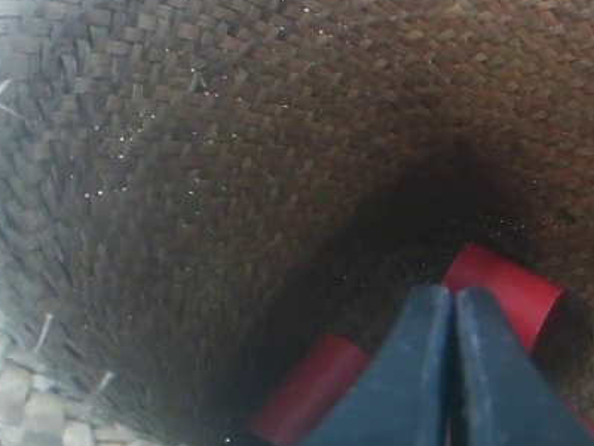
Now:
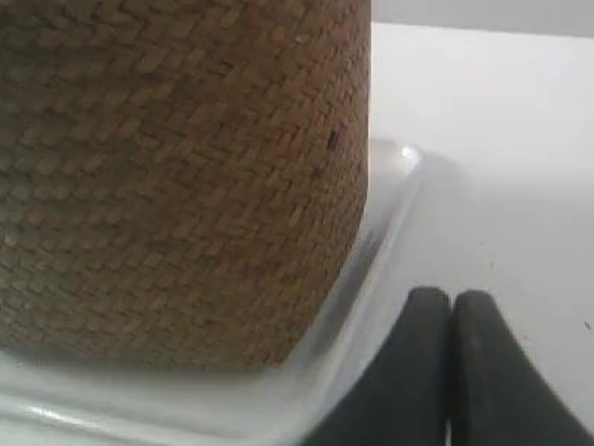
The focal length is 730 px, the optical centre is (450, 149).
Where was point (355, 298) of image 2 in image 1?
out of view
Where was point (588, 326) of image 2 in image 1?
out of view
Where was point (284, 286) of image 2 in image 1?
out of view
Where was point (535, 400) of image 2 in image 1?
on the gripper
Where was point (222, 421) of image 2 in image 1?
out of view
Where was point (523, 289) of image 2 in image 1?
out of view
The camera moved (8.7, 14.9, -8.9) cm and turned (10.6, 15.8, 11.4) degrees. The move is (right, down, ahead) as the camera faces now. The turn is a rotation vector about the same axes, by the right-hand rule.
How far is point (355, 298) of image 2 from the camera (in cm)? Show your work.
Same point in image 1: out of view, so can't triangulate
Depth by eye ~ 37.7 cm
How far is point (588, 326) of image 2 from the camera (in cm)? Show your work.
Same point in image 1: out of view, so can't triangulate
Depth by eye ~ 37.1 cm
